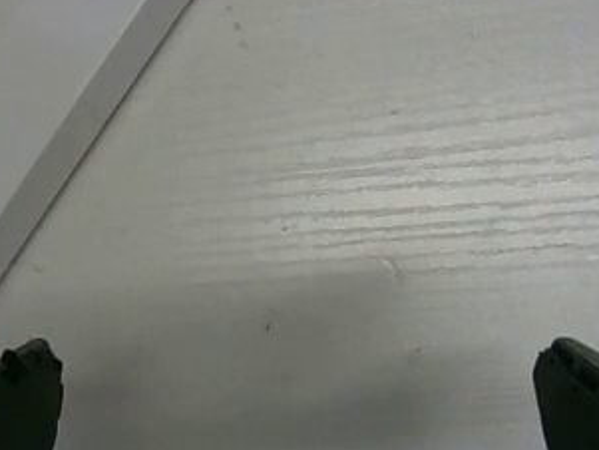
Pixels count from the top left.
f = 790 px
Can you tell how far the spot at x=118, y=164 is from the camera? 208 mm
Roughly how far is the spot at x=337, y=66 from the spot at x=241, y=42 in the actual scene? 26 mm
Depth of the spot at x=518, y=331 from the viewer? 202 mm
How far from the camera would you say the spot at x=375, y=48 is? 209 mm
How far from the camera would you say the spot at x=241, y=42 is? 210 mm
Guess how far the spot at x=106, y=227 is from the lens. 207 mm
